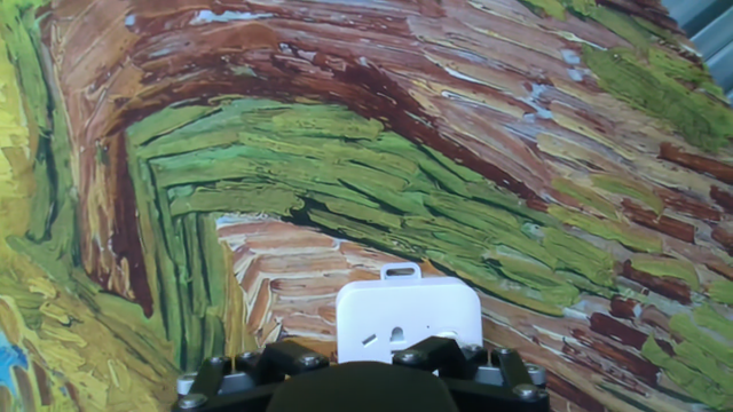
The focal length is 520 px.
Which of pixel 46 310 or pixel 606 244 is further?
pixel 606 244

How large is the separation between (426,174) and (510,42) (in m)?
0.087

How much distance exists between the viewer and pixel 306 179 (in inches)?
10.99

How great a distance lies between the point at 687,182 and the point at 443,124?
14.4cm

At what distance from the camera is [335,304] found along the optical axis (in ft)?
0.918

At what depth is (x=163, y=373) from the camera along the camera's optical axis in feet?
0.895

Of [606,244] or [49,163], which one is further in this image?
[606,244]

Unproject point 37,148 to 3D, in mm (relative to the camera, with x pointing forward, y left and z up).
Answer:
(268, 172, 27)

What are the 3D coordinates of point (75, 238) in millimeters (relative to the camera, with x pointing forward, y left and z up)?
(270, 153, -20)

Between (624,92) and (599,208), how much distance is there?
0.222 ft

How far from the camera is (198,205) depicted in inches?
10.82

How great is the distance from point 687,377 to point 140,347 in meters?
0.303

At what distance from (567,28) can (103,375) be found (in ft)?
1.024

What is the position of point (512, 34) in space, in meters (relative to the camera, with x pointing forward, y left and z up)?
(0.288, -0.079, 0.092)

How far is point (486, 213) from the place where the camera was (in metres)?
0.287

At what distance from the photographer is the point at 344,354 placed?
0.249 m

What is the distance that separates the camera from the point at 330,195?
0.919 ft

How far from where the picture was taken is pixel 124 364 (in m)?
0.271

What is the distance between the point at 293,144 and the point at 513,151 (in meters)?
0.122

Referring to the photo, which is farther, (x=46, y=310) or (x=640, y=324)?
(x=640, y=324)

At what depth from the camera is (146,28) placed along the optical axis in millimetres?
274
